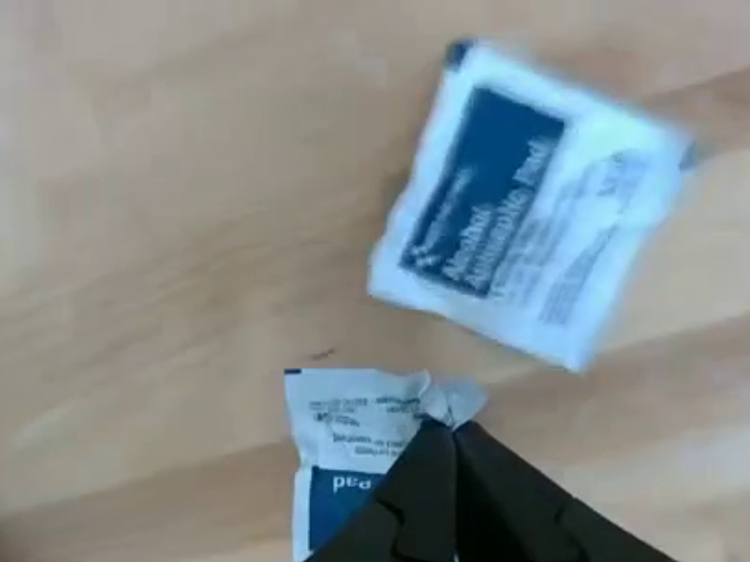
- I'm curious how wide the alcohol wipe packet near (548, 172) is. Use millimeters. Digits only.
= 47
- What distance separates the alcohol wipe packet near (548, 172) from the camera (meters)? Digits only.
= 0.108
